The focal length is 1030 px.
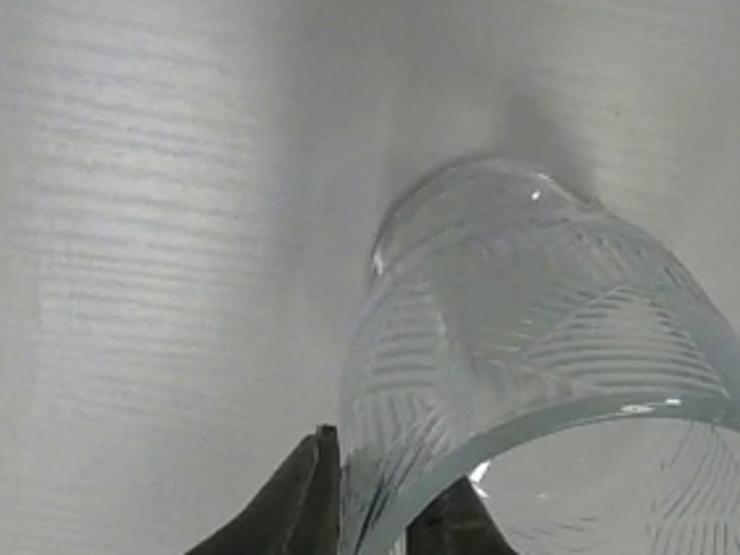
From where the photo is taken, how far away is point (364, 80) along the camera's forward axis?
211 millimetres

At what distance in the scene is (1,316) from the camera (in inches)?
8.98

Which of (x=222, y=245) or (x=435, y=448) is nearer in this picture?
(x=435, y=448)

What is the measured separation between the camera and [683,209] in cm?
22.6

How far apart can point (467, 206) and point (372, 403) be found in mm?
61

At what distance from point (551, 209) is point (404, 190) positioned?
0.034 meters

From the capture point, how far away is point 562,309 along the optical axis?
0.146 metres

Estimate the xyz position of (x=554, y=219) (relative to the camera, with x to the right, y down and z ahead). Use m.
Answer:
(0.035, -0.011, 0.195)

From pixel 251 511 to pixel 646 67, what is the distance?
13.8 centimetres

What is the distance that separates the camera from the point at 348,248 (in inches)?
8.88

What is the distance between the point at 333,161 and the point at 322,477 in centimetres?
9.8

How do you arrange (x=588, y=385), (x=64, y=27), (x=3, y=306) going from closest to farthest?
(x=588, y=385) < (x=64, y=27) < (x=3, y=306)

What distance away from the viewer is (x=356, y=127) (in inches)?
8.46

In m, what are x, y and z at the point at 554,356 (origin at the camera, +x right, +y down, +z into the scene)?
(0.024, 0.010, 0.134)

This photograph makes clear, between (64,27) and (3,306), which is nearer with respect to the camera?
(64,27)

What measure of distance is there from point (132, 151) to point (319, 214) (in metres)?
0.040

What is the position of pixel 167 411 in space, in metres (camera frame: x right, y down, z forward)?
(-0.047, 0.031, 0.240)

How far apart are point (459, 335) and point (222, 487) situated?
119 millimetres

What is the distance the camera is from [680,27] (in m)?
0.210

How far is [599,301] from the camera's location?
14.7 cm

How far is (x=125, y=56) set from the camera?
0.207 m

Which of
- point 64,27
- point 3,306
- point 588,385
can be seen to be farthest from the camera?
point 3,306

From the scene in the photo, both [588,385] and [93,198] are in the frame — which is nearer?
[588,385]
